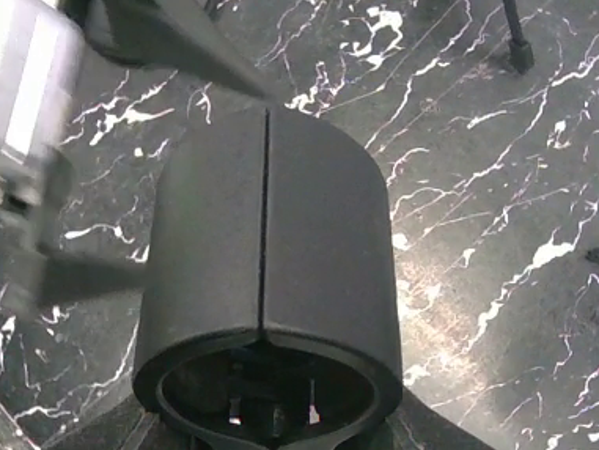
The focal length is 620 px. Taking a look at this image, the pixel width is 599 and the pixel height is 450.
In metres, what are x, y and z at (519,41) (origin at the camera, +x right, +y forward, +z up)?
(0.140, 0.410, 0.116)

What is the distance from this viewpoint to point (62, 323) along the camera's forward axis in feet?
1.408

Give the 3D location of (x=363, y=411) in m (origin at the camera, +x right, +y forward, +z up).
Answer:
(0.011, 0.103, -0.032)

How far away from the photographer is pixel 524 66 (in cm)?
42.4

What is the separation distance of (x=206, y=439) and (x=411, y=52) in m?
0.372

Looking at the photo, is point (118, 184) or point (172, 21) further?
point (118, 184)

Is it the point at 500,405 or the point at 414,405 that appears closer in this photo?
the point at 414,405

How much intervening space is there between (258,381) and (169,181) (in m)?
0.041

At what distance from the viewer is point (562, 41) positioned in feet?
1.415

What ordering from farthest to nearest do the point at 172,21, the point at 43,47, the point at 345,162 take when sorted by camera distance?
the point at 172,21
the point at 43,47
the point at 345,162

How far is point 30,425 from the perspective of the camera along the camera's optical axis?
1.383 ft

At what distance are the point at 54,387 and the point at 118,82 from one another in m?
0.223

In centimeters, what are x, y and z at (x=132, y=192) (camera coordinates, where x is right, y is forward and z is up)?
(-11.8, 43.8, 2.2)

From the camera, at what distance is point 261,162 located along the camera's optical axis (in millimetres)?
96

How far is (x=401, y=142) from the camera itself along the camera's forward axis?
0.429 metres

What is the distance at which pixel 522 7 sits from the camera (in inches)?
17.17

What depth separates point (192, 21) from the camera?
0.827 feet

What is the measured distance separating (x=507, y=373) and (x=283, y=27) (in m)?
0.281

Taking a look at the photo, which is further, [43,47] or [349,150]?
[43,47]

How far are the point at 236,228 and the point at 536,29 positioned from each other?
40.5 cm

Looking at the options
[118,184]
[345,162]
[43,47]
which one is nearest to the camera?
[345,162]

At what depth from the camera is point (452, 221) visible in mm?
420

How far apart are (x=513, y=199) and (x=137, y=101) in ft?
0.882
